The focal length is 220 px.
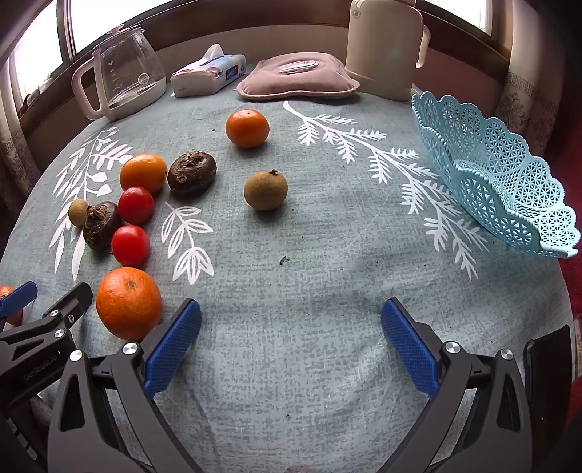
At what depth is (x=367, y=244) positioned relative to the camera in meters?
0.130

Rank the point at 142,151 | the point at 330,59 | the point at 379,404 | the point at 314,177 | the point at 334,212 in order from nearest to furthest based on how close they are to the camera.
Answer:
1. the point at 379,404
2. the point at 334,212
3. the point at 314,177
4. the point at 142,151
5. the point at 330,59

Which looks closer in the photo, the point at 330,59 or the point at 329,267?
the point at 329,267

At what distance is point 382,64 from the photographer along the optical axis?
24.5 centimetres

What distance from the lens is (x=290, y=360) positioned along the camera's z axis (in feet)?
0.310

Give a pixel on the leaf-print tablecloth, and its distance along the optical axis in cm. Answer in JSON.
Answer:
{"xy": [291, 364], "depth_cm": 9.3}

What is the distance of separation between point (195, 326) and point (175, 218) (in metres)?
0.084

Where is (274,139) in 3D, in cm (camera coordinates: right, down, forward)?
(-1.3, -9.4, 19.7)

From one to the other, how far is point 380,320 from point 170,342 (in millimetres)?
101

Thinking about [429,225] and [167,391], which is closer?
[167,391]

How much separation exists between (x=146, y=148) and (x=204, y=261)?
0.608ft

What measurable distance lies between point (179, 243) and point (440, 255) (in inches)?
6.84

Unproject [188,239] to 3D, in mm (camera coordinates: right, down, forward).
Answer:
(-67, 0, 138)

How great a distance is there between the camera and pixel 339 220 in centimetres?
14.2

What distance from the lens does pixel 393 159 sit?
18.2 centimetres

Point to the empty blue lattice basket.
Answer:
[502,182]

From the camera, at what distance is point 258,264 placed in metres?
0.126

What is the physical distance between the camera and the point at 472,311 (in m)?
0.099

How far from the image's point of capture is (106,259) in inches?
5.08
